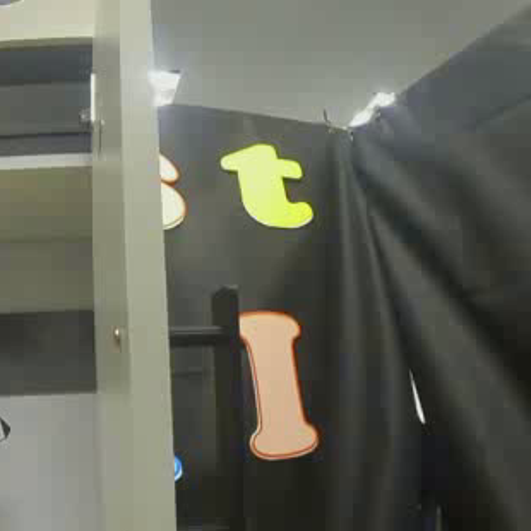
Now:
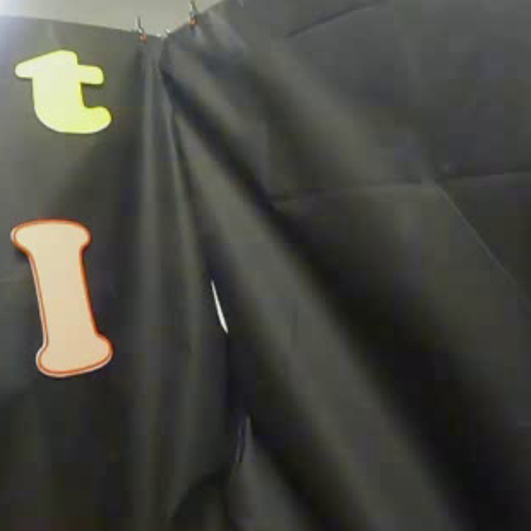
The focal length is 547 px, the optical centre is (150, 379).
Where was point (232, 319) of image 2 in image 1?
[428, 408]
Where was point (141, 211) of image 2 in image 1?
[343, 303]
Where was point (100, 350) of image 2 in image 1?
[308, 436]
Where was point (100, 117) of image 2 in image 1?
[302, 211]
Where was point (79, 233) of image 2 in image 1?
[290, 325]
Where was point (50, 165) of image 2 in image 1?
[260, 257]
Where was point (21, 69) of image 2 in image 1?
[226, 162]
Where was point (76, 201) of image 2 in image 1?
[286, 293]
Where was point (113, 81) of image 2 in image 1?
[311, 175]
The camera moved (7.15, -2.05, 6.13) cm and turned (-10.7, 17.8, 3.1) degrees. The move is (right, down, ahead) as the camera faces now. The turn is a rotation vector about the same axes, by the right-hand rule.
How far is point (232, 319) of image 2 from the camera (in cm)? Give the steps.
Match in image 1: (428, 408)
Lens distortion: too large to triangulate
Depth by eye ≈ 104.7 cm
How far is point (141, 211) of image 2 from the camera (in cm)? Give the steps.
Match in image 1: (343, 303)
Lens distortion: too large to triangulate
Depth by eye ≈ 109.4 cm
